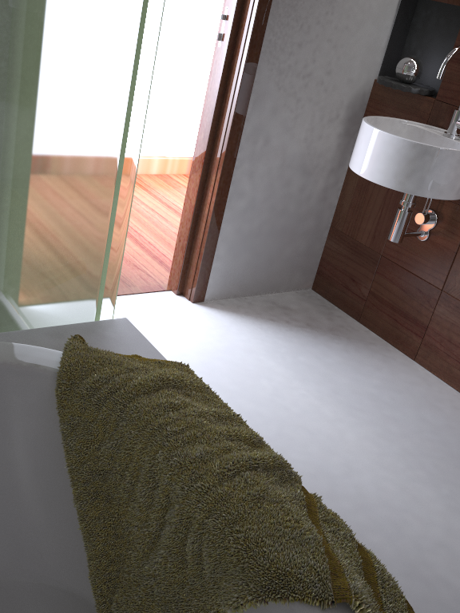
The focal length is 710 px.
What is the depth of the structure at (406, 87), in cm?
272.6
